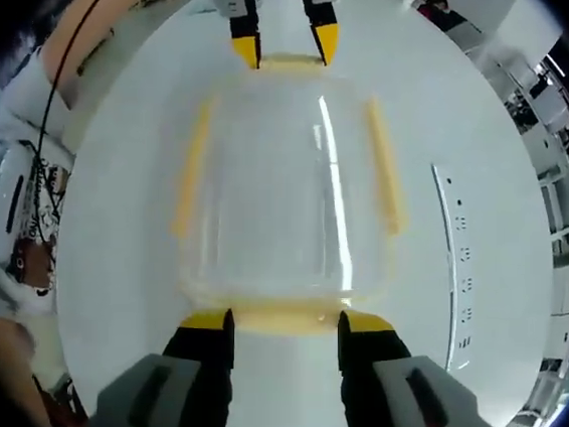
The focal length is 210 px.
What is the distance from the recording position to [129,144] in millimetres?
218

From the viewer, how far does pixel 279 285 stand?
7.09 inches

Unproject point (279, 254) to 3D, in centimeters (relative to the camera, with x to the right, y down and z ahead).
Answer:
(-0.4, 3.7, 18.8)

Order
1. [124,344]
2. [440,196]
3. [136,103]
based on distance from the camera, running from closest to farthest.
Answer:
1. [124,344]
2. [440,196]
3. [136,103]

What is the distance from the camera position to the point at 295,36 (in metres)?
0.30

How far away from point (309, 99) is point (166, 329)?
31.1 centimetres

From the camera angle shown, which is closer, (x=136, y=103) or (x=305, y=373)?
(x=305, y=373)

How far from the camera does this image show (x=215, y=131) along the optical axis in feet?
0.74

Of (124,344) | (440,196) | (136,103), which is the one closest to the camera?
(124,344)

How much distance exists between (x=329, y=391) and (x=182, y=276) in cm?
18.3

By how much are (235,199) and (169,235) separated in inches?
3.01

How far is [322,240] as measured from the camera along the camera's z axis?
0.19m

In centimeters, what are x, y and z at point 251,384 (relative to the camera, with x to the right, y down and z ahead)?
(-3.1, 16.0, 15.1)

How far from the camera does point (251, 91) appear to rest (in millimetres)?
246

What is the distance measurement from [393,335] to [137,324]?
0.745 feet

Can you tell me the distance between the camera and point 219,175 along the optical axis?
0.21m

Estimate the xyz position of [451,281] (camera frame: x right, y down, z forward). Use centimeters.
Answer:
(20.0, 7.9, 18.5)

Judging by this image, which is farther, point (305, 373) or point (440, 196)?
point (440, 196)

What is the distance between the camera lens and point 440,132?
0.25 meters

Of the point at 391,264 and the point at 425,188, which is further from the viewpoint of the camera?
the point at 425,188

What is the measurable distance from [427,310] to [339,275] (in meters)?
0.12

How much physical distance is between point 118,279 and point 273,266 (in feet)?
0.57

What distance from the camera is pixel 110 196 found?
196 millimetres
